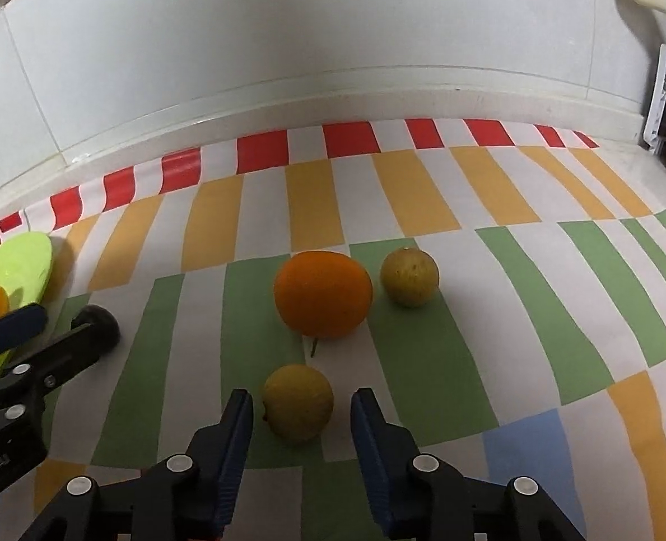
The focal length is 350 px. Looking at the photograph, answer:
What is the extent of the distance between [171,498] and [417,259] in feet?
0.428

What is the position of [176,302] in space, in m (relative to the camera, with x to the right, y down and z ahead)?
(-0.086, 0.017, 0.175)

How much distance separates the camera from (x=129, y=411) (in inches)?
5.07

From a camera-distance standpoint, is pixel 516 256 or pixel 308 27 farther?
pixel 308 27

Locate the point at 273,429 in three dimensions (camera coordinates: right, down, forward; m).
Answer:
(-0.021, 0.057, 0.113)

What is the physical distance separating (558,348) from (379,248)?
109 millimetres

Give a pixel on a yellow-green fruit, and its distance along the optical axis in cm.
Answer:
(410,278), 14.9 cm

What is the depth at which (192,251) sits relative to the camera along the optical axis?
205 mm

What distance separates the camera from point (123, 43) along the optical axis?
0.682 ft

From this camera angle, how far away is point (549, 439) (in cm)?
10.7

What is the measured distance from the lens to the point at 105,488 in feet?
0.185

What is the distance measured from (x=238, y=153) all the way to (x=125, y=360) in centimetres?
19.8

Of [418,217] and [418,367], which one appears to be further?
[418,217]

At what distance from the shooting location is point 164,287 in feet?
0.605

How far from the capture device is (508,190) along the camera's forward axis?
227mm

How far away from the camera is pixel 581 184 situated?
0.235 m

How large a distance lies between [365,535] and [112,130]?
0.358m

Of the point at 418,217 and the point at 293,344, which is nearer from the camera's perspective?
the point at 293,344

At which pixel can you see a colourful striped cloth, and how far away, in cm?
(521,313), 15.2 cm
